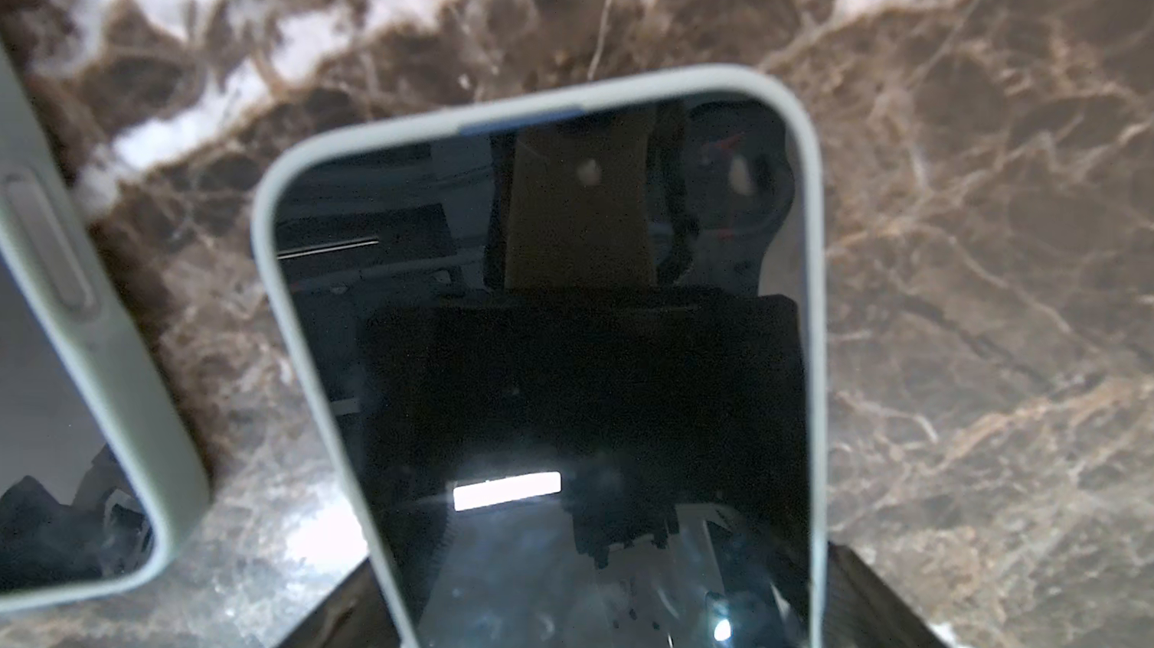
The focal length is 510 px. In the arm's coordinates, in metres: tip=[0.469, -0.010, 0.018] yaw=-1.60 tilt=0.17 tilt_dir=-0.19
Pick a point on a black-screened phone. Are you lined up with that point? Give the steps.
Black-screened phone: pixel (552, 346)
Where the gripper would land: (605, 577)
Offset right in the picture ≈ -0.008 m
Offset up in the picture ≈ 0.045 m
Picture right, in the arm's axes = (cos(yaw), sin(yaw)) = (cos(-1.60), sin(-1.60)) = (-0.029, -1.000)
Picture up, in the arm's axes = (-sin(yaw), cos(yaw)) = (1.000, -0.029)
Move = offset right × picture right + offset up × picture up = -0.008 × (-0.029, -1.000) + 0.045 × (1.000, -0.029) = (0.045, 0.007) m
New position = tip + move = (0.469, -0.010) + (0.045, 0.007) = (0.514, -0.003) m
Length of the move = √(0.045² + 0.007²) = 0.046 m
Lined up (within 0.02 m)? 0.046 ≥ 0.02, so no
